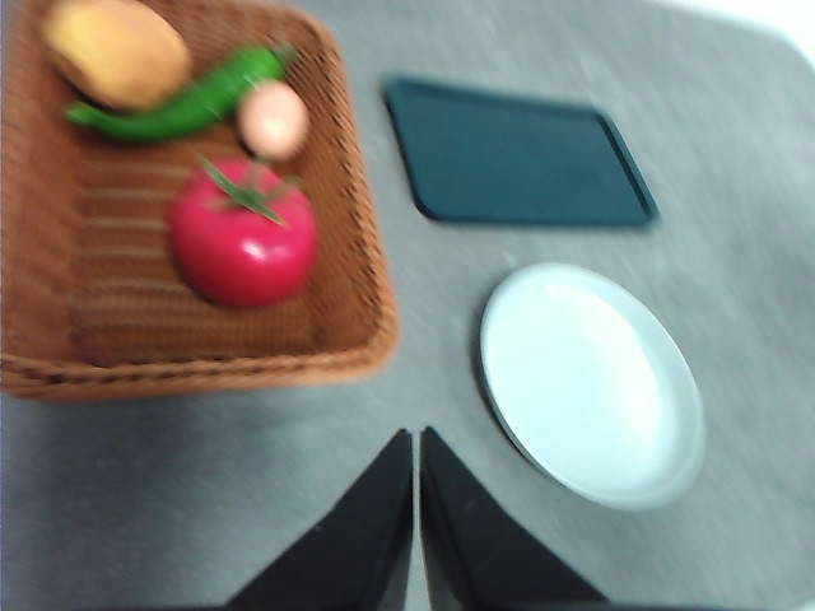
Q1. Out of the tomato located at x=242, y=242 and the yellow-orange fruit located at x=117, y=51, which is farther from where the gripper's fingertips are?
A1. yellow-orange fruit

Q2. is the green pepper within 40 centimeters of the gripper fingertips, measured straight-line?
A2. Yes

